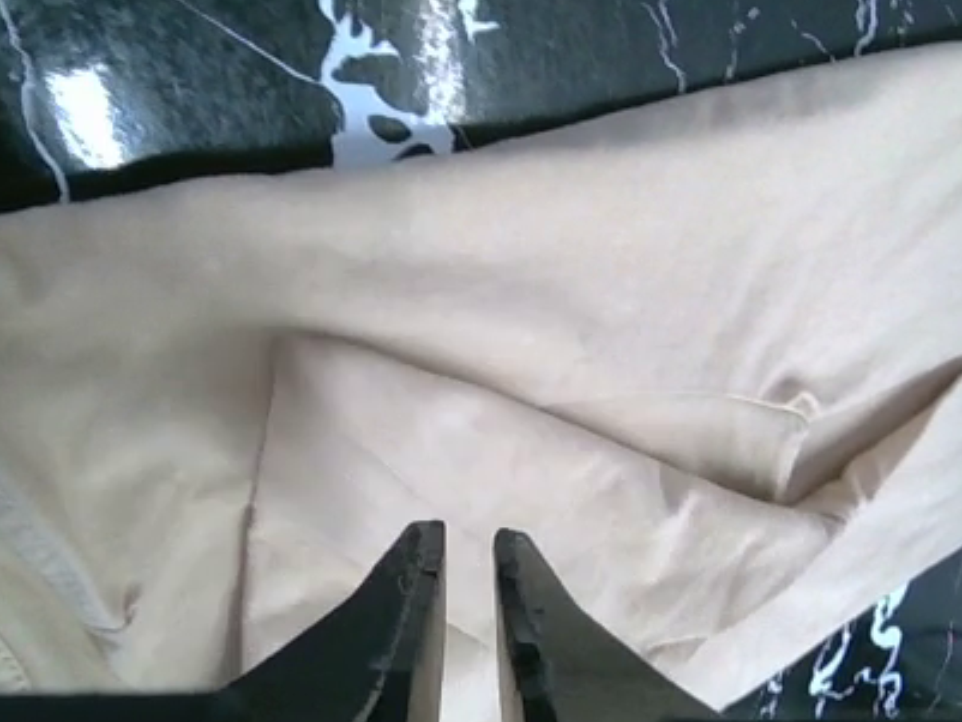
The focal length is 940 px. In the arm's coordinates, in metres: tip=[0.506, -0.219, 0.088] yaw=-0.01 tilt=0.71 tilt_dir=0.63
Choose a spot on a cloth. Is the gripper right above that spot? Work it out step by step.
Cloth: pixel (747, 341)
Where the gripper would land: (309, 407)
Gap right in the image ≈ 0.139 m
Gap up in the image ≈ -0.017 m, after correcting for the viewing angle (in raw pixels, the point is above the landing spot)
Image right, in the arm's axes = (cos(yaw), sin(yaw)) = (cos(-0.01), sin(-0.01)) = (1.000, -0.010)
Image up, in the arm's axes = (-sin(yaw), cos(yaw)) = (0.010, 1.000)
Move = gap right × image right + gap up × image up = 0.139 × (1.000, -0.010) + (-0.017) × (0.010, 1.000) = (0.139, -0.018) m
New position = tip + move = (0.506, -0.219) + (0.139, -0.018) = (0.645, -0.237) m
Length of the move = √(0.139² + (-0.018)²) = 0.140 m
Lined up (within 0.02 m)? 0.140 ≥ 0.02, so no
